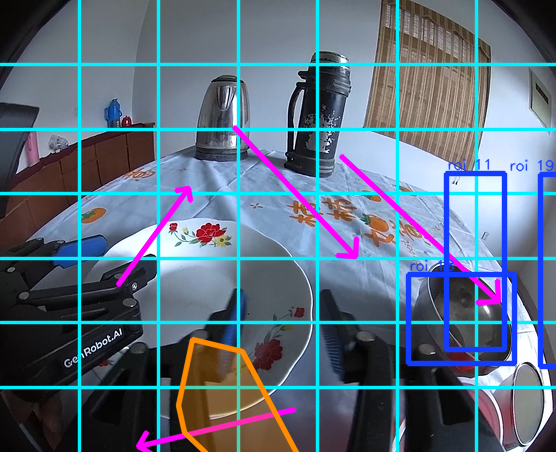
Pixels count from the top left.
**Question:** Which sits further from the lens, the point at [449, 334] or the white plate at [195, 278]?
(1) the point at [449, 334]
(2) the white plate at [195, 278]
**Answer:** (2)

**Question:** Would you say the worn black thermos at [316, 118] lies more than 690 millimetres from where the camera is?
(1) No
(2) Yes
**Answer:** (1)

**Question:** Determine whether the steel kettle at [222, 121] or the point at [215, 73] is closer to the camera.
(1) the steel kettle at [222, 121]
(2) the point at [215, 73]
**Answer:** (1)

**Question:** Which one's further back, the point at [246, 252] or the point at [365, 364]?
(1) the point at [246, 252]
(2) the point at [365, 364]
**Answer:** (1)

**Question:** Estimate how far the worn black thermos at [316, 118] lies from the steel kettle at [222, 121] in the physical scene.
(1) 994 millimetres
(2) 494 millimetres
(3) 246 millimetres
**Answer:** (3)

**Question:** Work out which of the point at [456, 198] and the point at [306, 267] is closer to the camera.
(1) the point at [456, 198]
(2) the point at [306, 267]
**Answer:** (2)

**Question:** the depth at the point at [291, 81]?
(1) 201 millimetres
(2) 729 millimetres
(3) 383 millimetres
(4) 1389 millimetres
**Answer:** (4)

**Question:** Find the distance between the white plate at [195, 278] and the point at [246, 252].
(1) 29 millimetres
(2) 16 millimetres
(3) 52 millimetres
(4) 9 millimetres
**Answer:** (3)

